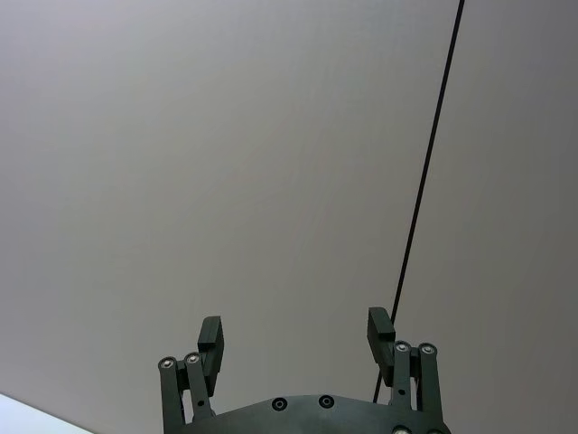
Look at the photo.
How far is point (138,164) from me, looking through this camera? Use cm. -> 42.5 cm
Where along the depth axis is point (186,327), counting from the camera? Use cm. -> 43.4 cm
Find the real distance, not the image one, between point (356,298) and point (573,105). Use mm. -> 251 mm
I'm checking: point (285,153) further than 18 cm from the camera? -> Yes
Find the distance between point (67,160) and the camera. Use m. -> 0.456 m
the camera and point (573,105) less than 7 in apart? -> No
